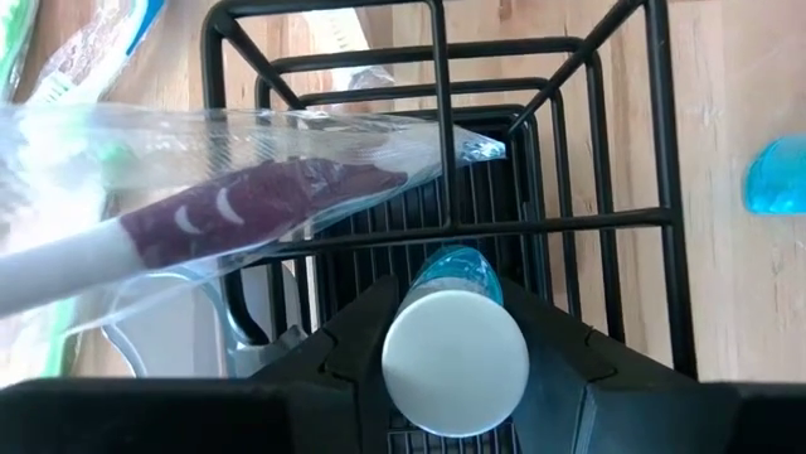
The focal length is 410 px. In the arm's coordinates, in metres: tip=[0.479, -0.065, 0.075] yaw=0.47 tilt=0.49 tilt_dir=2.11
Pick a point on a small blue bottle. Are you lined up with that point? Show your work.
Small blue bottle: at (776, 174)
Where the gripper would land: (443, 301)
Offset right in the image ≈ 0.118 m
Offset up in the image ≈ 0.042 m
Image right, in the arm's axes = (cos(yaw), sin(yaw)) = (cos(0.47), sin(0.47)) = (0.892, 0.453)
Image up, in the arm's axes = (-sin(yaw), cos(yaw)) = (-0.453, 0.892)
Move = offset right × image right + offset up × image up = 0.118 × (0.892, 0.453) + 0.042 × (-0.453, 0.892) = (0.086, 0.091) m
Target = tip + move = (0.479, -0.065) + (0.086, 0.091) = (0.565, 0.026) m
Length of the move = √(0.086² + 0.091²) = 0.125 m
Lined up (within 0.02 m)? 0.125 ≥ 0.02, so no
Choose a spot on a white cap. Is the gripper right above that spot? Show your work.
White cap: at (455, 357)
Where the gripper would land: (443, 301)
Offset right in the image ≈ -0.001 m
Offset up in the image ≈ -0.007 m
Image right, in the arm's axes = (cos(yaw), sin(yaw)) = (cos(0.47), sin(0.47)) = (0.892, 0.453)
Image up, in the arm's axes = (-sin(yaw), cos(yaw)) = (-0.453, 0.892)
Move = offset right × image right + offset up × image up = -0.001 × (0.892, 0.453) + (-0.007) × (-0.453, 0.892) = (0.002, -0.007) m
Target = tip + move = (0.479, -0.065) + (0.002, -0.007) = (0.481, -0.072) m
Length of the move = √(0.002² + (-0.007)²) = 0.007 m
Lined up (within 0.02 m)? 0.007 < 0.02, so yes
